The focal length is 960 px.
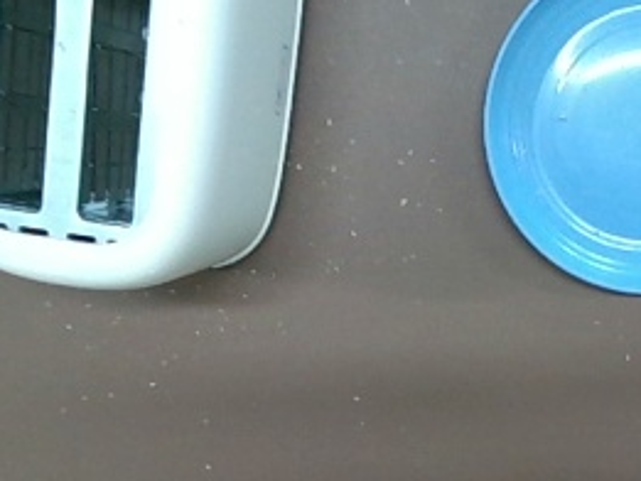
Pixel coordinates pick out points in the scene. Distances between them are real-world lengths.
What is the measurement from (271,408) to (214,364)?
0.149 feet

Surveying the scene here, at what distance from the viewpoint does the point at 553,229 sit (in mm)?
561

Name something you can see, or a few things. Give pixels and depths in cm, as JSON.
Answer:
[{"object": "toaster", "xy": [106, 28], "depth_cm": 46.4}]

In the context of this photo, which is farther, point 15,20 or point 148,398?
point 148,398

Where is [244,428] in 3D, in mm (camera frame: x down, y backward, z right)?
(122, -621, -48)

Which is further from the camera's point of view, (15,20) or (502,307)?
(502,307)

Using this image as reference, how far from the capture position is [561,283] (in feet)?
1.897

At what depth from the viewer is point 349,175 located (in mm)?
595

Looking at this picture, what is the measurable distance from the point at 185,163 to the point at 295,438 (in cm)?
24.0

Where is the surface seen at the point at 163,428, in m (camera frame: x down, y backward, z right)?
(0.123, -0.631, -0.100)

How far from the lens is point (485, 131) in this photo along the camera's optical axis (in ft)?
1.816

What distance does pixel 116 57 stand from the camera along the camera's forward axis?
474mm

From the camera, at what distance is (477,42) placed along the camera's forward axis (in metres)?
0.575

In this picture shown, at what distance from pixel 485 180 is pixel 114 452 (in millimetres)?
298

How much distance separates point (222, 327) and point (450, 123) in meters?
0.192

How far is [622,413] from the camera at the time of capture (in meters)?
0.578

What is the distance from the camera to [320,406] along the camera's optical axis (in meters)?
0.612
